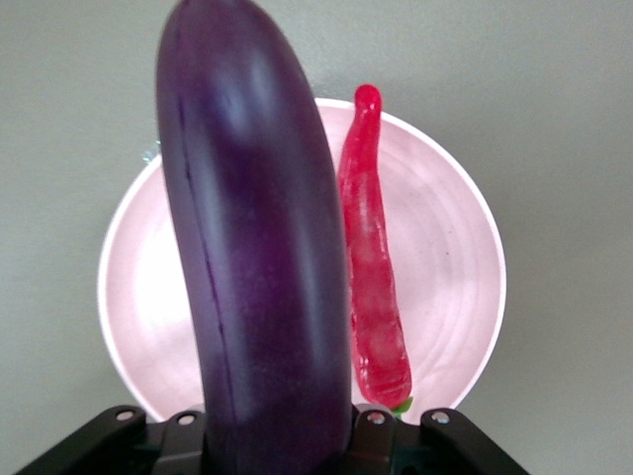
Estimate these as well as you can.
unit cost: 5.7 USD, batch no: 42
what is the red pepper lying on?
the pale pink dish

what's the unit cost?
The unit cost is 5.7 USD.

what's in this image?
A large purple eggplant and a red chili pepper at a pale pink round dish on a grey surface, with black gripper parts at the bottom edge.

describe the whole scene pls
A pale pink round dish sits on a plain grey surface, seen from above. A red chili pepper lies on it, and a big glossy purple eggplant covers much of the view to the left of the pepper. Black gripper parts with screws show along the bottom edge.

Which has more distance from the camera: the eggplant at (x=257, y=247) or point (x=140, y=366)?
Point (x=140, y=366)

